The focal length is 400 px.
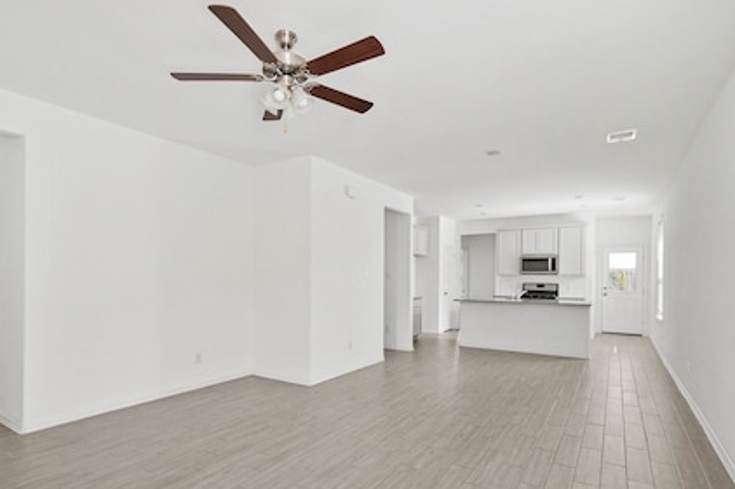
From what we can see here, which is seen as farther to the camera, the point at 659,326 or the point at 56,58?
the point at 659,326

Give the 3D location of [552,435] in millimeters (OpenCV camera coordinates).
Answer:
(1608, 1675, 3311)

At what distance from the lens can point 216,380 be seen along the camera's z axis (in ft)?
16.0

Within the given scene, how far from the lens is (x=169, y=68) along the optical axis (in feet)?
9.83

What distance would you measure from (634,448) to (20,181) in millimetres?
5592

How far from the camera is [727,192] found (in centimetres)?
293

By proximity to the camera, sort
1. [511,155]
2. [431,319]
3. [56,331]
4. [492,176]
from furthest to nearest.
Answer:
[431,319] → [492,176] → [511,155] → [56,331]

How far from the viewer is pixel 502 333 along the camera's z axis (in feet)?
24.2

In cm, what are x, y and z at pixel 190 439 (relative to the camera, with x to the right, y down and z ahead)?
(-147, 164, 319)

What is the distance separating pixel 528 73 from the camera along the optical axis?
3.02 m

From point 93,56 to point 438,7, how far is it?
232cm

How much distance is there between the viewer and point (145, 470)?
2647mm

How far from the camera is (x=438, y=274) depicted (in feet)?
30.7

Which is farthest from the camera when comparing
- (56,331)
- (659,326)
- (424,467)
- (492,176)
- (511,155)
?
(659,326)

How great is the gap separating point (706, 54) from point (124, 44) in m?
3.76

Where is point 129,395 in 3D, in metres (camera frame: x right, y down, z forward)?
(-2.45, 1.59, 3.99)

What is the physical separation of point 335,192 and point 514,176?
265 centimetres

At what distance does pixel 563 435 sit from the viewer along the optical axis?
331cm

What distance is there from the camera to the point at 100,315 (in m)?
3.85

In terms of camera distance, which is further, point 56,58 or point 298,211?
point 298,211

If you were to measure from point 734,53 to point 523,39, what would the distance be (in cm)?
142

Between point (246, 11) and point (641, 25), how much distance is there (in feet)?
7.39

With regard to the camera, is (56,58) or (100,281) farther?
(100,281)
